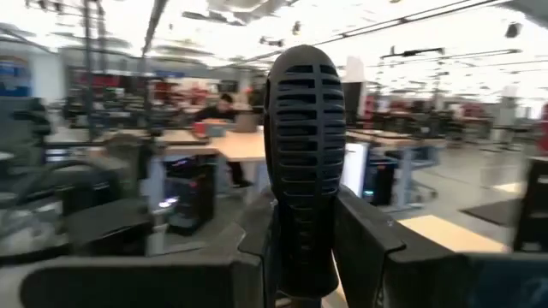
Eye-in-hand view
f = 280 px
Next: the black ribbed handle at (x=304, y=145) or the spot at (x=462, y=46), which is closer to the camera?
The black ribbed handle at (x=304, y=145) is closest.
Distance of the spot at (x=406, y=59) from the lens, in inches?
I'd say 166 inches.
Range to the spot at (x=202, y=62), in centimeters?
It's roughly 509 centimeters from the lens.
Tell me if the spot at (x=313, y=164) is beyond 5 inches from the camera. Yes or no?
No
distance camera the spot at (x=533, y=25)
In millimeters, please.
It's 3920 millimeters away.
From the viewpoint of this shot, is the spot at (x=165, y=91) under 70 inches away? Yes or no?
No
